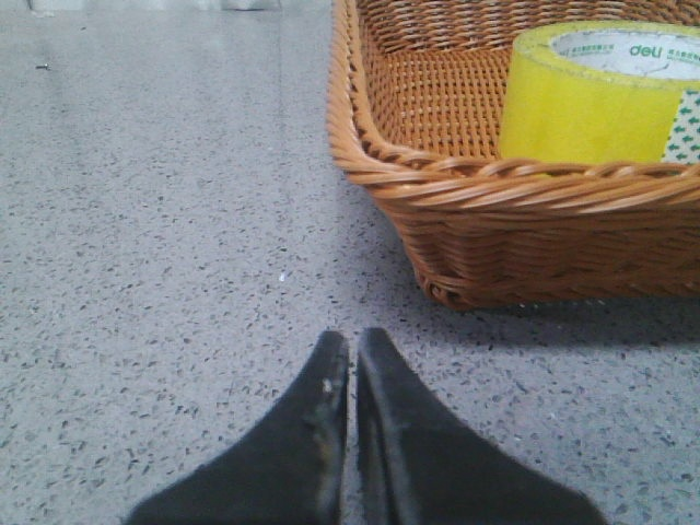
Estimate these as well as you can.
### Tell me the distance between the camera and the spot at (114, 304). In inches, please. Just the number.
7.9

### Depth of the spot at (468, 46) minus depth of the spot at (14, 294)? In inches, please. Just the number.
8.2

### From this vantage point, how far off is the spot at (304, 259)? In inches, please. Just the number.
8.7

### Which has more distance from the camera: the spot at (112, 143) or the spot at (401, 403)?
spot at (112, 143)

### I'd like the distance from the camera to the spot at (629, 491). In inches, please. Just the number.
5.6

### How far is the spot at (629, 491) away from the spot at (401, 403)? In inches, please. Just the number.
3.8

